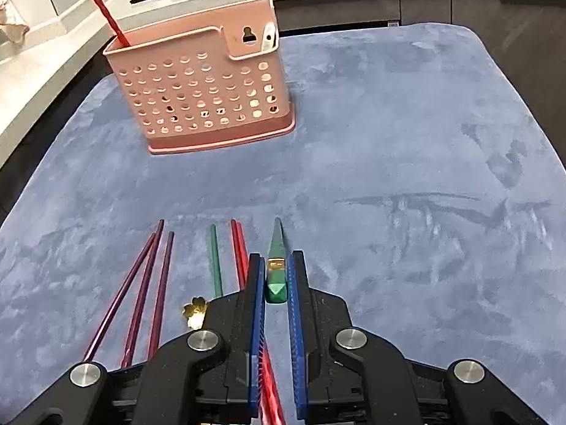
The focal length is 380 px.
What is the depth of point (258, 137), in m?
0.440
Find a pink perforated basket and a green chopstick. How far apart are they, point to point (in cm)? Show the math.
Pink perforated basket: pixel (207, 91), depth ≈ 39.6 cm
Green chopstick: pixel (275, 281), depth ≈ 11.6 cm
Gap in the image plane ≈ 14.1 cm
Depth gap = 39.6 - 11.6 = 28.0 cm
Distance = √(gap in the image plane² + depth gap²) = √(14.1² + 28.0²) = 31.3 cm
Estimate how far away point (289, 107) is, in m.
0.431
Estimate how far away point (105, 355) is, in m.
0.280
